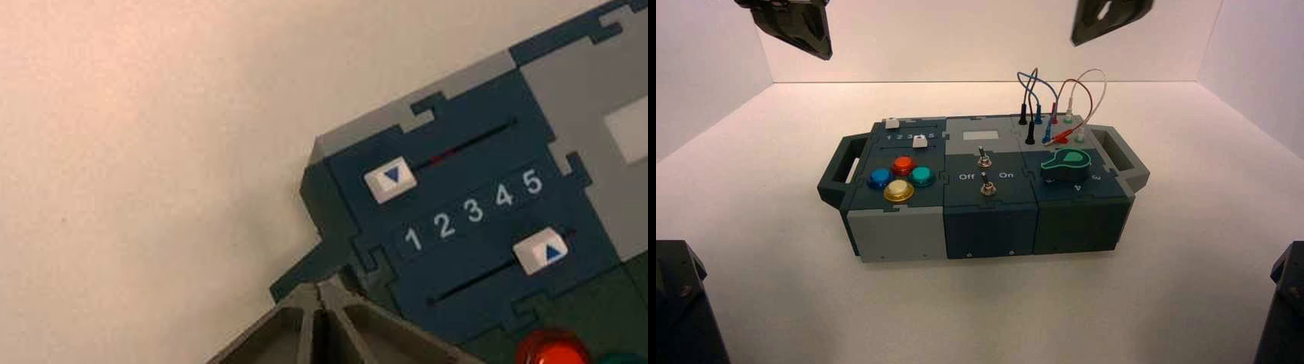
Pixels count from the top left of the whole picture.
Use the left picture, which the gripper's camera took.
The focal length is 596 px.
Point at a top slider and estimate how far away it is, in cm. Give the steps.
Location: (389, 179)
Opposite edges: (369, 190), (411, 169)
Apparent span = sqrt((411 - 369)^2 + (190 - 169)^2) = 47 px
True span: about 1.9 cm
Distance = focal length * true span / apparent span = 596 * 1.9 / 47 = 24.1 cm
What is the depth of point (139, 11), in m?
0.364
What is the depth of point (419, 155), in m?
0.265
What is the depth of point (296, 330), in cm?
11.0
